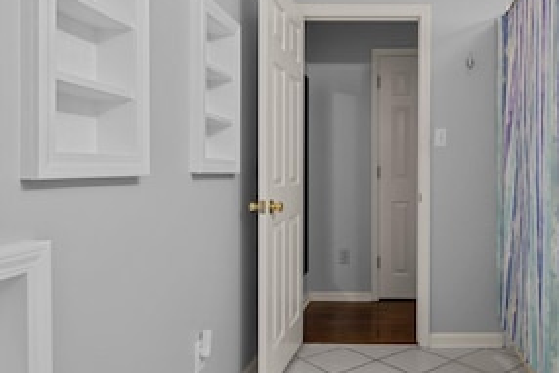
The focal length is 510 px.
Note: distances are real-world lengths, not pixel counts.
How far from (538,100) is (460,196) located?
1138 millimetres

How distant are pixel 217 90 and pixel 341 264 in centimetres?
235

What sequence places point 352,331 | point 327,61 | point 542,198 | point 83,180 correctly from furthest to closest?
point 327,61 → point 352,331 → point 542,198 → point 83,180

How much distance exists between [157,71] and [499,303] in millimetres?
2386

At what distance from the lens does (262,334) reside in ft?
8.00

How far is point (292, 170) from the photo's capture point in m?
2.91

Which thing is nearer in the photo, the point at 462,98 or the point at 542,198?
the point at 542,198

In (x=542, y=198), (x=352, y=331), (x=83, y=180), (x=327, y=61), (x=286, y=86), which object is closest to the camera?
(x=83, y=180)

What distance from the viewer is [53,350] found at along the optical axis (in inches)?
51.3

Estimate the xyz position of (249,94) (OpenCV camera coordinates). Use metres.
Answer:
(-0.12, -0.48, 2.70)

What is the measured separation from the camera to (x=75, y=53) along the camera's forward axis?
147 centimetres

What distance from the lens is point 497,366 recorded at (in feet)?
8.83

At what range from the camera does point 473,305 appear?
304cm

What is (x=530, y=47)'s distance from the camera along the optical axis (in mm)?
2125

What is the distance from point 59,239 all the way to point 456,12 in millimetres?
2597

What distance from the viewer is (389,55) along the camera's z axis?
13.5ft

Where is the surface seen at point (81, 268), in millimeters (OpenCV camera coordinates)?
(-459, 198, 1399)

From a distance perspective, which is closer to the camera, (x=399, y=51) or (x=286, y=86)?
(x=286, y=86)

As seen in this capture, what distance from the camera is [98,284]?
4.83ft

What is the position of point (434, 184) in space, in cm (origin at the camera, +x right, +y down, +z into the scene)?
(99, -1, 307)

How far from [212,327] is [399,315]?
6.48 feet

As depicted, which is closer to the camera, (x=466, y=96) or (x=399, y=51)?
(x=466, y=96)

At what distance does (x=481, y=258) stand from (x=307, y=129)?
1.87m
